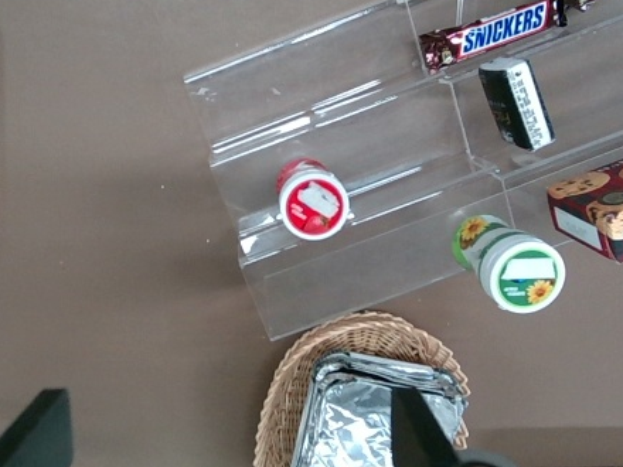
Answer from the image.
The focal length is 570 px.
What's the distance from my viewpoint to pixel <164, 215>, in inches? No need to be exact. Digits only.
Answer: 23
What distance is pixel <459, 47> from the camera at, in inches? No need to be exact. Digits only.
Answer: 20
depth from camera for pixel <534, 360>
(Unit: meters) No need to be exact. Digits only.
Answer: 0.68
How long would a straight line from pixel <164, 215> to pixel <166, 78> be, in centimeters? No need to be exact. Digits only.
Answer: 14
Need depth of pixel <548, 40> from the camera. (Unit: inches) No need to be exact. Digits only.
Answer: 22
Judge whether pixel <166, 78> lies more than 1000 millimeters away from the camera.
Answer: No.
